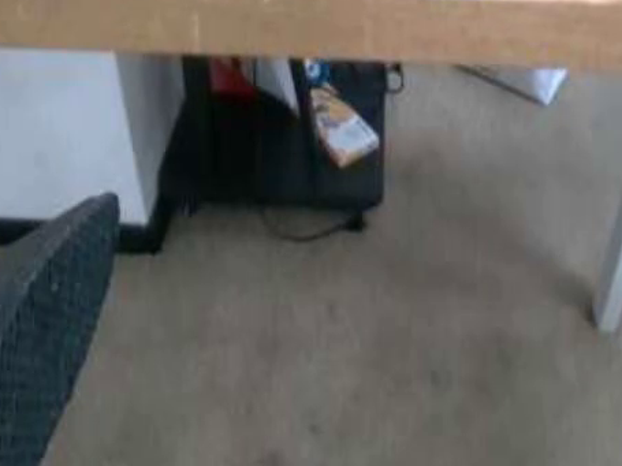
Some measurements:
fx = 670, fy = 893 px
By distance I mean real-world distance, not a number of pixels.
| direct distance point (256,207)–point (361,366) | 36 centimeters |
| distance from camera to point (361,366) | 107 centimeters |
| depth separation point (517,394) to point (382,243) | 21 centimeters |
| nearer to lens (point (581,437) / point (413,224)) | Point (581,437) |
| nearer the camera, point (529,425) or point (256,207) | Point (529,425) |
